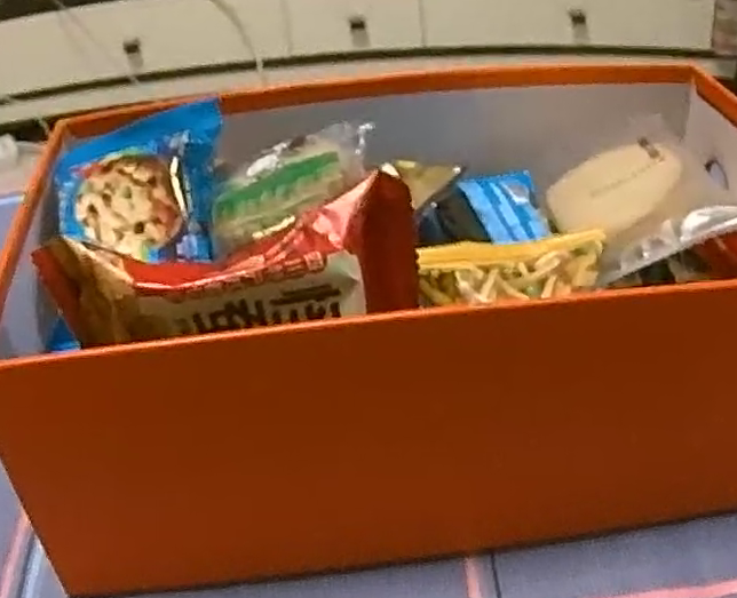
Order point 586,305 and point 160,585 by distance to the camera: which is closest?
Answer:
Comparing point 586,305 and point 160,585, the smaller distance from the camera belongs to point 586,305.
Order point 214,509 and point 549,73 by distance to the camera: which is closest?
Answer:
Comparing point 214,509 and point 549,73, the smaller distance from the camera belongs to point 214,509.
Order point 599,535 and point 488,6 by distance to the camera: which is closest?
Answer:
Comparing point 599,535 and point 488,6, the smaller distance from the camera belongs to point 599,535.
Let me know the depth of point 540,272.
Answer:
The estimated depth of point 540,272 from the camera is 26.3 cm.
